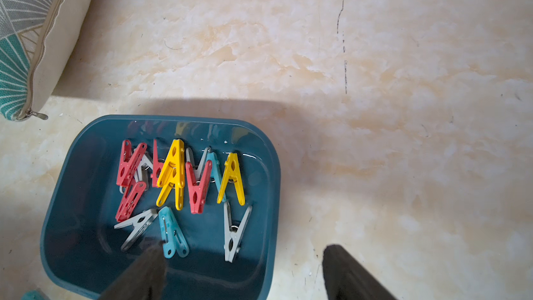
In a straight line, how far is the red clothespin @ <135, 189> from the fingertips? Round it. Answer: 8 in
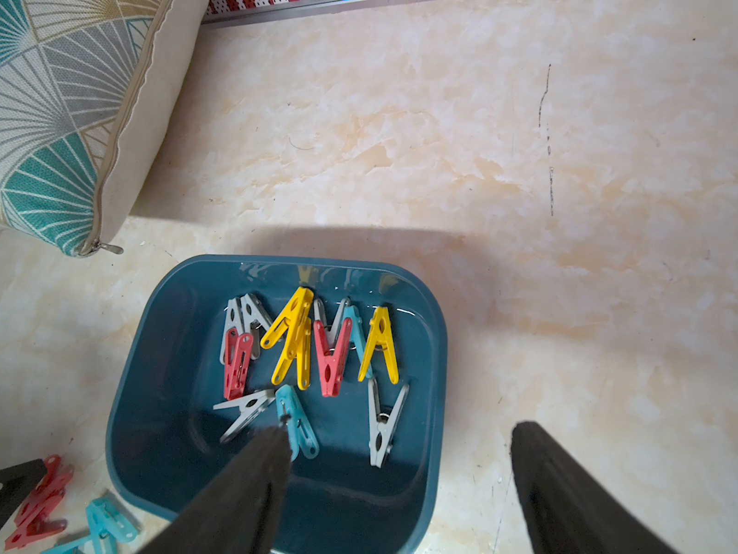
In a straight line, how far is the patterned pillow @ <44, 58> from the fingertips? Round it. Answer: 16 in
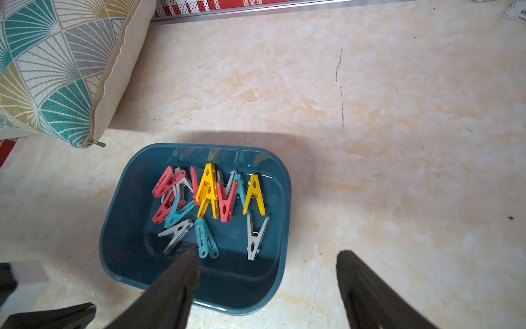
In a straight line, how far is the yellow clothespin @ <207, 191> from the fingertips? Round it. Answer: 8 in
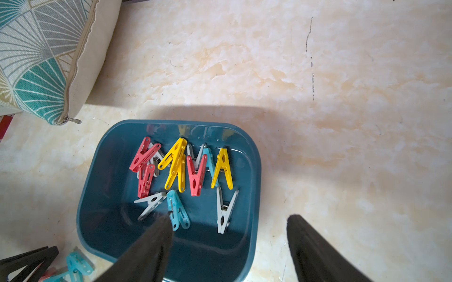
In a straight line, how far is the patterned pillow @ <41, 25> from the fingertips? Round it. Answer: 15 in
